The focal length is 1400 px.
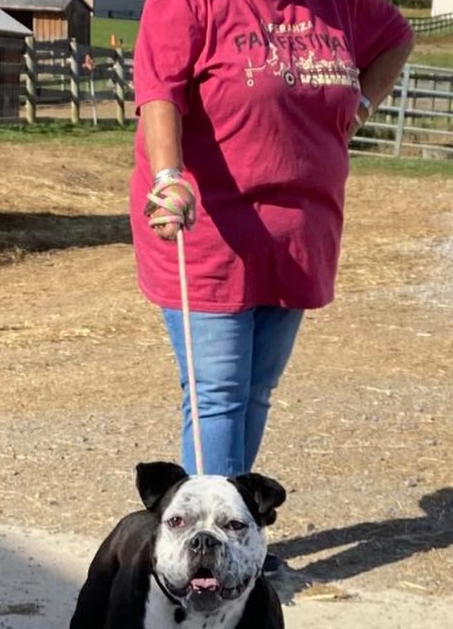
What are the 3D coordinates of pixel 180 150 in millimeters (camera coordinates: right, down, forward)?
(-114, -404, 3482)

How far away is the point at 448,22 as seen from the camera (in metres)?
58.1

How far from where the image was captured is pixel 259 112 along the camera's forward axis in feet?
11.7

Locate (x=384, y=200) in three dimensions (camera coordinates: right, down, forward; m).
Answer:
(1.75, -1.26, 15.62)

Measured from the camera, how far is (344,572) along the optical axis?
4.28 m

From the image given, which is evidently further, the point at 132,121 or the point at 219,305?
the point at 132,121

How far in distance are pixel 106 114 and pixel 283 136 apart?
25152 millimetres

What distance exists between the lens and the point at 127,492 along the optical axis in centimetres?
485

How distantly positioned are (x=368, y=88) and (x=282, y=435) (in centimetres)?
191

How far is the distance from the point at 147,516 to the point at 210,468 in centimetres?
72

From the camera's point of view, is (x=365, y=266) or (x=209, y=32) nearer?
(x=209, y=32)

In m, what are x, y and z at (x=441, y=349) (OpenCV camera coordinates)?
(1.14, 0.19, 7.42)

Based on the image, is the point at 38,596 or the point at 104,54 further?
the point at 104,54

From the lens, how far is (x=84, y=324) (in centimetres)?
820

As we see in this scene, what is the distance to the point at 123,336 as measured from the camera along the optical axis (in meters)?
7.81

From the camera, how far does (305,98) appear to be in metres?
3.61

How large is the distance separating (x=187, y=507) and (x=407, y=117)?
2045cm

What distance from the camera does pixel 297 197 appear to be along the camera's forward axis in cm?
370

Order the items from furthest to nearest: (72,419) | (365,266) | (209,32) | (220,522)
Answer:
(365,266)
(72,419)
(209,32)
(220,522)

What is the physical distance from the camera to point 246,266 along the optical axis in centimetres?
368

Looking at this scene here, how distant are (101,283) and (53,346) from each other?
2394mm

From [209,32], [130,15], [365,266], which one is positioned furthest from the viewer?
[130,15]

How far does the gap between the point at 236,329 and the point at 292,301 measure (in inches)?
6.8
